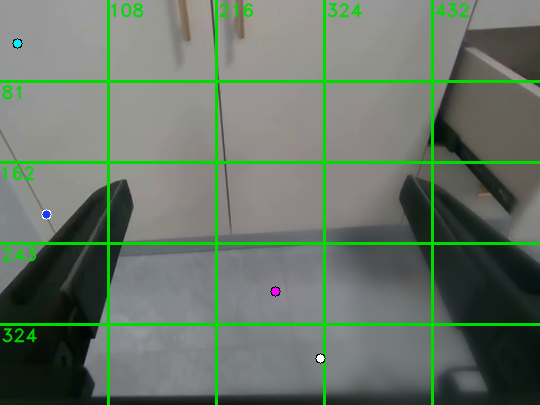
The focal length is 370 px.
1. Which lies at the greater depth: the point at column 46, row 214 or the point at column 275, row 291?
The point at column 275, row 291.
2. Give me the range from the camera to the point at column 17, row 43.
Its depth is about 53.2 cm.
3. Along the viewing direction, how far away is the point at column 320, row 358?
Around 78.6 cm.
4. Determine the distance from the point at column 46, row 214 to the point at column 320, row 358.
approx 67.5 cm
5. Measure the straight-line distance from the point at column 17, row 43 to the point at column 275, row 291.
~72.8 cm
